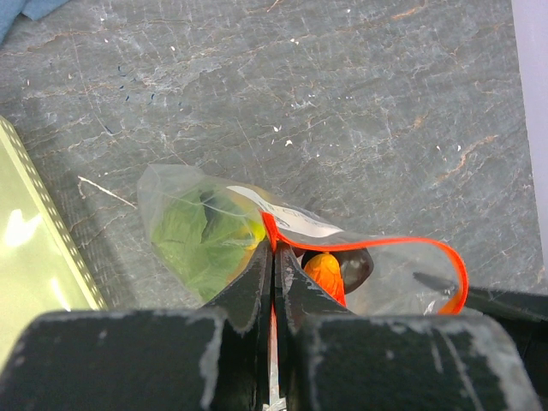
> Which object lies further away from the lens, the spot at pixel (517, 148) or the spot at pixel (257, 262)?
The spot at pixel (517, 148)
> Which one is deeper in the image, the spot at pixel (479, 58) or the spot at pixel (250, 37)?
The spot at pixel (479, 58)
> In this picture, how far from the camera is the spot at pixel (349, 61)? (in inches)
19.4 inches
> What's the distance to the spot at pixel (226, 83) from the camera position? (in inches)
16.7 inches
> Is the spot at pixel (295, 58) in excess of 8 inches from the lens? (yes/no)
Yes
